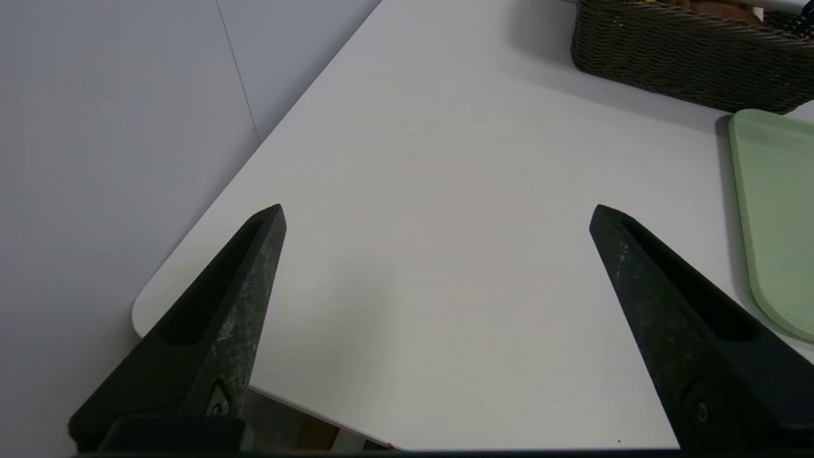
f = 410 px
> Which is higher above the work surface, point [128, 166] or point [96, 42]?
point [96, 42]
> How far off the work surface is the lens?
0.279 m
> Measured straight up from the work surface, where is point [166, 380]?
0.208 m
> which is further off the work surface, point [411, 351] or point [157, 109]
point [157, 109]
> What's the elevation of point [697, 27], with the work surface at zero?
0.091 m
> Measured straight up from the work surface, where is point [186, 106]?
0.077 m
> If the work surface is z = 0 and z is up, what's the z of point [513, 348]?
0.000 m
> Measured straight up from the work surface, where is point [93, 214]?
0.070 m
